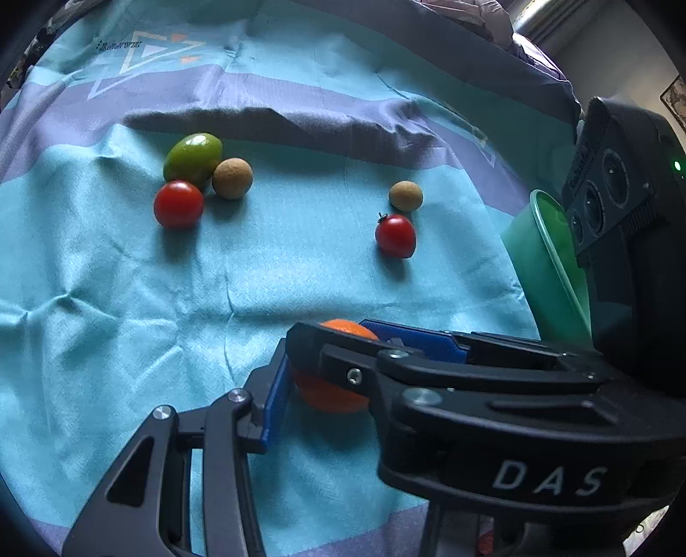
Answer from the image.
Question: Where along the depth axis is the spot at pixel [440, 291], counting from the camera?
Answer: 186 millimeters

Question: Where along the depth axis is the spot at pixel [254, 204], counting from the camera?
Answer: 156 millimeters

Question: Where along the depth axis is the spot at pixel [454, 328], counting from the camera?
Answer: 174 millimeters

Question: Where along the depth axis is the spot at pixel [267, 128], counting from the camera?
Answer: 160 millimeters

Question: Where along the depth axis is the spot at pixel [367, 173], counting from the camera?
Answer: 206 millimeters

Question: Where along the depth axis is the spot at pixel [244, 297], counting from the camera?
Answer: 127 millimeters

